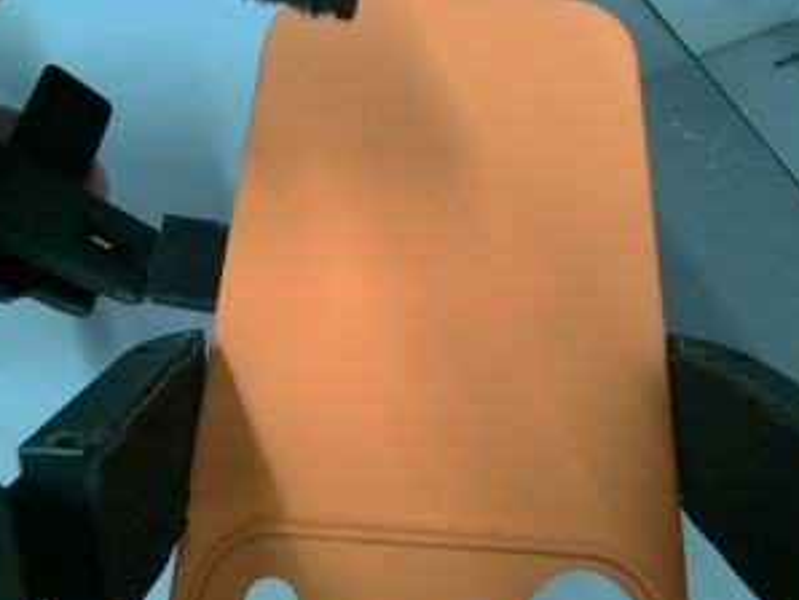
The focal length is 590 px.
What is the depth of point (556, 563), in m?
0.075
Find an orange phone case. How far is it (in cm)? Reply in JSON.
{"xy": [438, 464], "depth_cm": 7.8}
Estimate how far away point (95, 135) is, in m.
0.137
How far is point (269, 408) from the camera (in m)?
0.081
